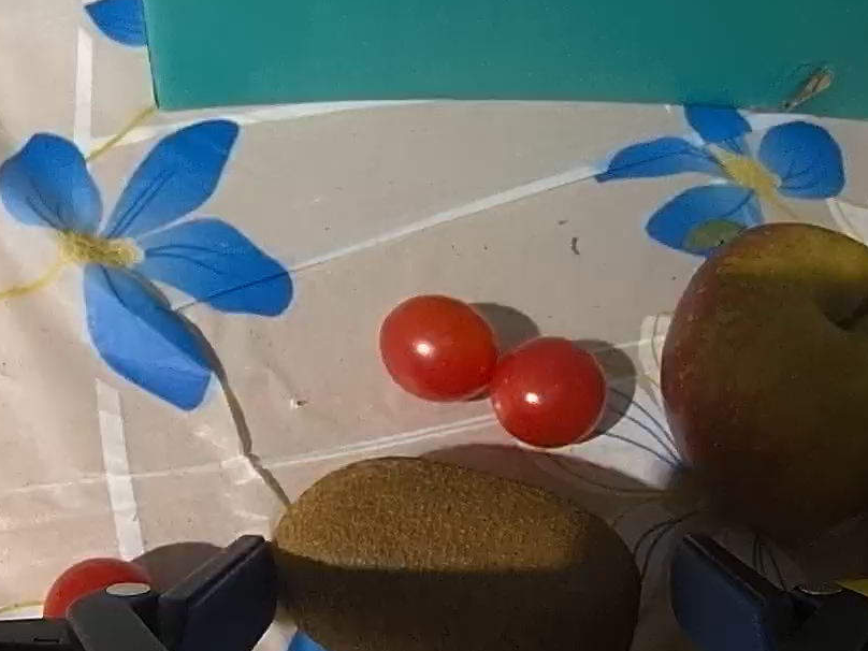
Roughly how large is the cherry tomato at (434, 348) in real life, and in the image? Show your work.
Physical size ~ 2.7 cm
Edge pixels: (379, 348), (496, 348)
Apparent size = 496 - 379 = 117 px
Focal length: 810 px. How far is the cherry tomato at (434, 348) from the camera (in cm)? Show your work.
Distance = focal length * physical size / apparent size = 810 * 2.7 / 117 = 18.7 cm
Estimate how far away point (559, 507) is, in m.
0.137
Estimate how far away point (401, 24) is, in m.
0.226
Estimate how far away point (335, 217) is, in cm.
22.3
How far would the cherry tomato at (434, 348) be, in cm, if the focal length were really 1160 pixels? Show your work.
Distance = focal length * physical size / apparent size = 1160 * 2.7 / 117 = 26.8 cm
